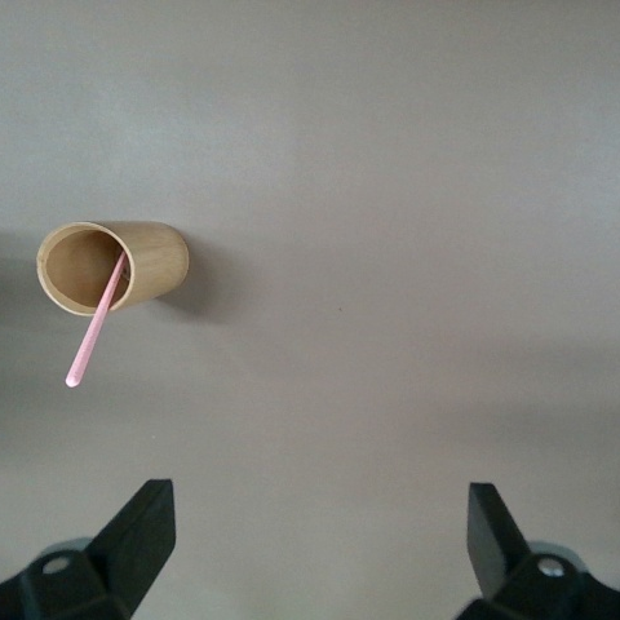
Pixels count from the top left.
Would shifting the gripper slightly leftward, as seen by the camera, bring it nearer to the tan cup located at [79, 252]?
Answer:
yes
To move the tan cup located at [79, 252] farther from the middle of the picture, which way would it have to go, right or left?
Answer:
left
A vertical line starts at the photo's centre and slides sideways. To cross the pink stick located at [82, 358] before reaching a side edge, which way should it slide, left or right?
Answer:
left
